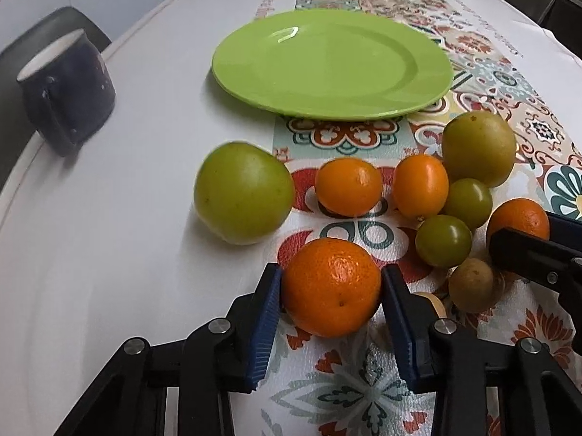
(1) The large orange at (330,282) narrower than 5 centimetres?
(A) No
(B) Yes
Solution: B
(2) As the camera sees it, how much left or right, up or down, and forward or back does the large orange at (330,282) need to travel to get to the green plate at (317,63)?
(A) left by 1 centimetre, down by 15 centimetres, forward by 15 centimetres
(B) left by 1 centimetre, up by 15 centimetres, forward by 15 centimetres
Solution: B
